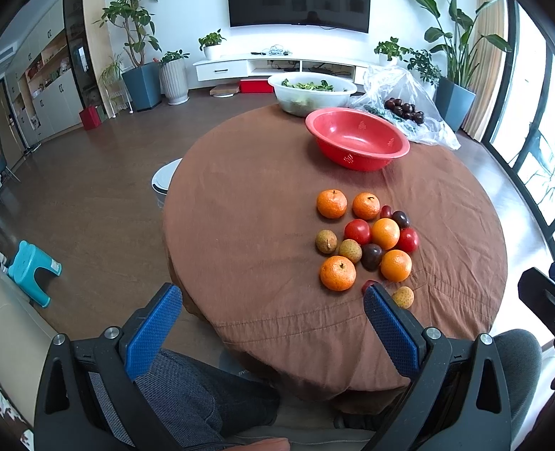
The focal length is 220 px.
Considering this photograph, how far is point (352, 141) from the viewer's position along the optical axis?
428mm

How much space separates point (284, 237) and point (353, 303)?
116mm

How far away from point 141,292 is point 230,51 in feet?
7.534

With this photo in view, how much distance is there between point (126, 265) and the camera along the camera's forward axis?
77.9cm

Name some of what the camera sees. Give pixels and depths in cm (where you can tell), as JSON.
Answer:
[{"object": "empty red bowl", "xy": [357, 138], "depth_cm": 43.3}, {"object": "round brown-clothed table", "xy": [251, 244], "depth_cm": 27.1}, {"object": "small blue stool", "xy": [33, 269]}]

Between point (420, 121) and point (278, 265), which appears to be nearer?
point (278, 265)

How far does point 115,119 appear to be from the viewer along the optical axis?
192.2 cm

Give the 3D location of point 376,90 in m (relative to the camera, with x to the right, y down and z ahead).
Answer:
(0.246, -0.331, 0.431)

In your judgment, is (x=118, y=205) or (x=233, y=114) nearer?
(x=118, y=205)

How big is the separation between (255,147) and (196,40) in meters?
2.183

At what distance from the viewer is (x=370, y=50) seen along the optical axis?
155.9 centimetres

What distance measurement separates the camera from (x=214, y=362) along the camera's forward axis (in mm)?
598

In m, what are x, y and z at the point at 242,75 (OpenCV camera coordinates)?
(-0.326, -1.420, 1.721)

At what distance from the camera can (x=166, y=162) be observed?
1227mm

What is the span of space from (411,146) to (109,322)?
1156mm

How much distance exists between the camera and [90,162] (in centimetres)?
135.5

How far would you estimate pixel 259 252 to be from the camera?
26.3 centimetres

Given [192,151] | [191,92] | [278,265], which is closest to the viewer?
[278,265]
